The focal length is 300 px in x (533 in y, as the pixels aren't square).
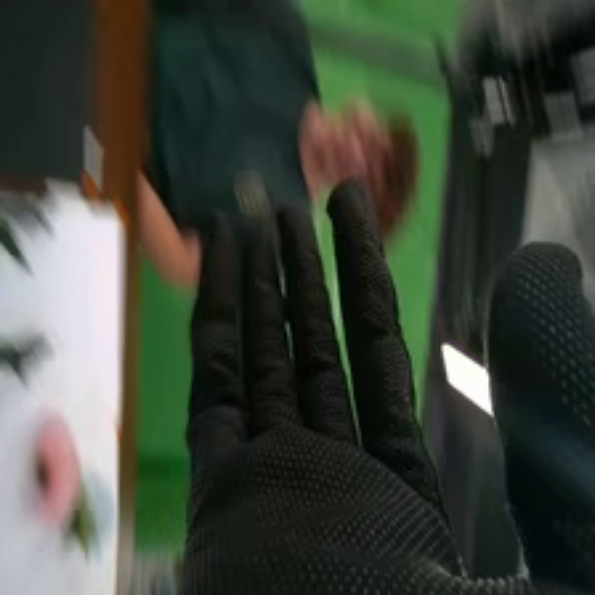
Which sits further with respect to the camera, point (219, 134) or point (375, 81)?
point (375, 81)

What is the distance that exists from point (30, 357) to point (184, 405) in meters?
1.244

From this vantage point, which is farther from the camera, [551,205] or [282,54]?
[551,205]

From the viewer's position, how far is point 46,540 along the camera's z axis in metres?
0.254

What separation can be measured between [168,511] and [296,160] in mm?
1154

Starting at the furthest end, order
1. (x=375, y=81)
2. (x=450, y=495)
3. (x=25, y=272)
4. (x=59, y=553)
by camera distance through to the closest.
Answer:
(x=450, y=495), (x=375, y=81), (x=59, y=553), (x=25, y=272)

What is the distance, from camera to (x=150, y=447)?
1385mm

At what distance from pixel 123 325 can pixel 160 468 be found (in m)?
1.190

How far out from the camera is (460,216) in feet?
9.400

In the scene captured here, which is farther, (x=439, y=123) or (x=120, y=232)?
(x=439, y=123)

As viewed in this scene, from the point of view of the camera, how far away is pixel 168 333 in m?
1.378

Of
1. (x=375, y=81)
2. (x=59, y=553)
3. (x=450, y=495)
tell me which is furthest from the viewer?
(x=450, y=495)

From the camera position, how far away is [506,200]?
2436 mm

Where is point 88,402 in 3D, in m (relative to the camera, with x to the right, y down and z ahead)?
(-0.217, 0.062, 0.305)

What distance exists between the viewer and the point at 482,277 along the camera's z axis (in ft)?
8.543

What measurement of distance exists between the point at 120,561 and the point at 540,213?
239.0 centimetres

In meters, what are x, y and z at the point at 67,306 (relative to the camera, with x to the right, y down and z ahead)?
(-0.207, 0.006, 0.265)

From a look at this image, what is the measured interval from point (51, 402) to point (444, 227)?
125.91 inches

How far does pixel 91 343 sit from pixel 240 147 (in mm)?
510

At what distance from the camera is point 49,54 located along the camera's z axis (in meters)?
0.231

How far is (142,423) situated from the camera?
1.382 meters

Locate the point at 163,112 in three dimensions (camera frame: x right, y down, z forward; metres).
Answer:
(-0.328, -0.246, 0.715)

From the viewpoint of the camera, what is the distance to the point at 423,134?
1507 mm
